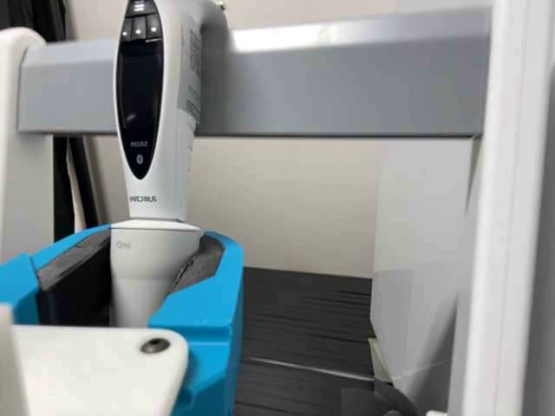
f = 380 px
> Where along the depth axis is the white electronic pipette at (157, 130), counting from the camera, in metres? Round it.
0.12
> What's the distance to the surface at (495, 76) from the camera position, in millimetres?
145
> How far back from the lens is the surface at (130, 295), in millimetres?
114
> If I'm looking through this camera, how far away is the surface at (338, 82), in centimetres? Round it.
17
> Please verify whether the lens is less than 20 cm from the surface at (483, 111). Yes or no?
Yes.
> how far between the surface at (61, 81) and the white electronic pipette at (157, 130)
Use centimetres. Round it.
14
